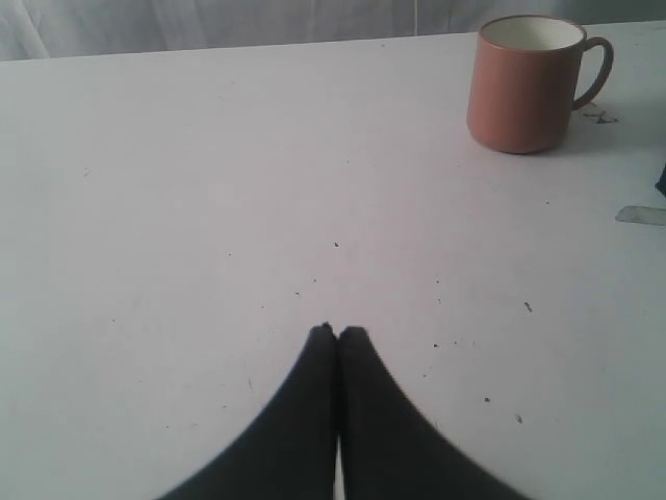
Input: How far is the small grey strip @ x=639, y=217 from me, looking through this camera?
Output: 36.2 cm.
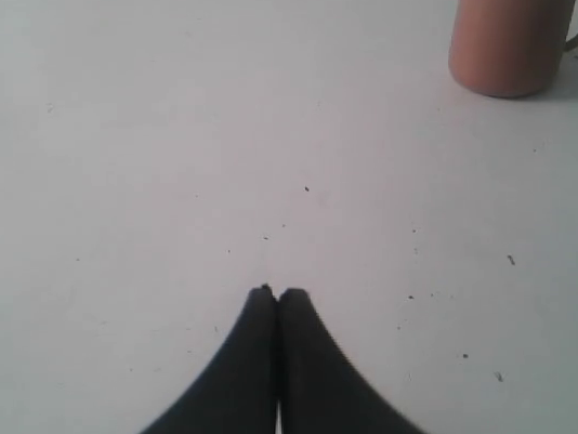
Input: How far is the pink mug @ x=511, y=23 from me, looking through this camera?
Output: 38.0 cm.
